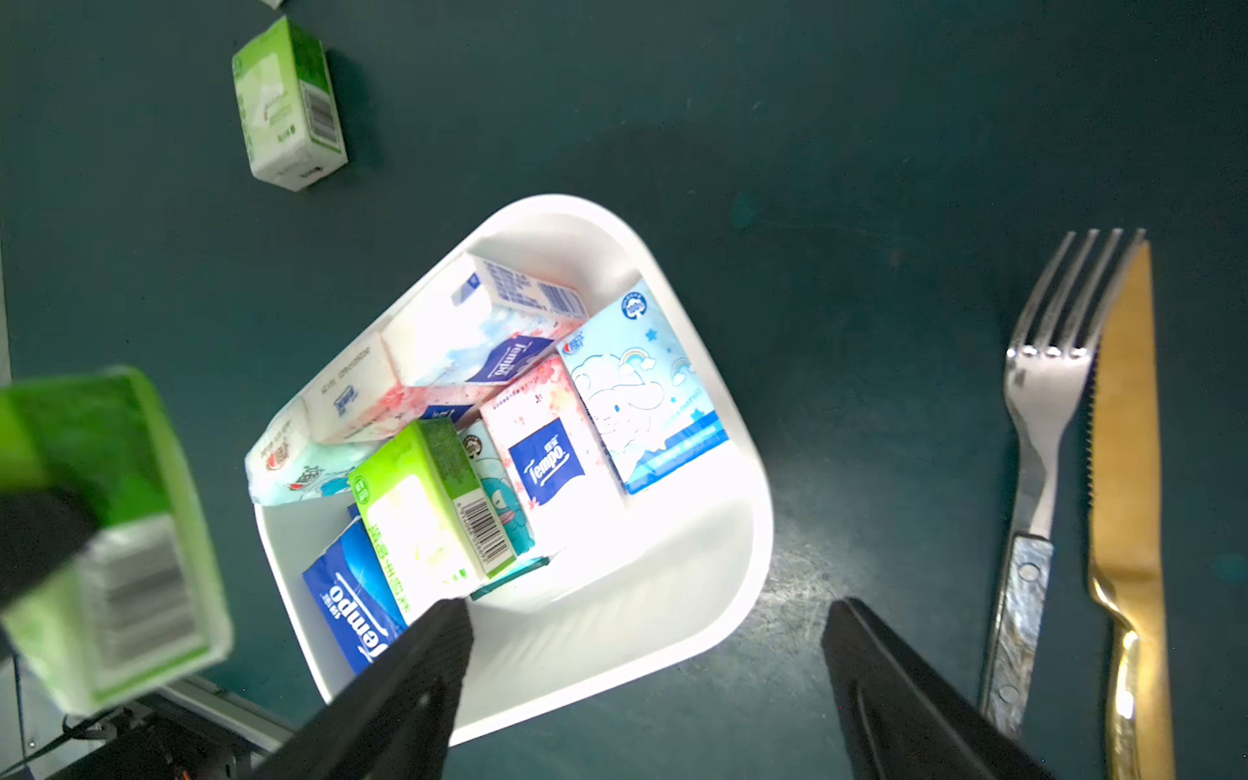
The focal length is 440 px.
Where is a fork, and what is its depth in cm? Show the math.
Location: (1040, 419)
Edges: (982, 682), (1082, 234)
Span in the image = √((1082 - 982)² + (682 - 234)²) = 459 px
Physical span ≈ 16.9 cm
Distance = focal length × physical span / span in the image = 440 × 16.9 / 459 = 16.2 cm
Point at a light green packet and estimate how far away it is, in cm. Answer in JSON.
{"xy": [108, 524], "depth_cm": 9.1}
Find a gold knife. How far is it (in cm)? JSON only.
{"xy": [1125, 419], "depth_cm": 16.0}
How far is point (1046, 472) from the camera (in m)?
0.167
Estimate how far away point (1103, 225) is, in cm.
16.1
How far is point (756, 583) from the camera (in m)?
0.143
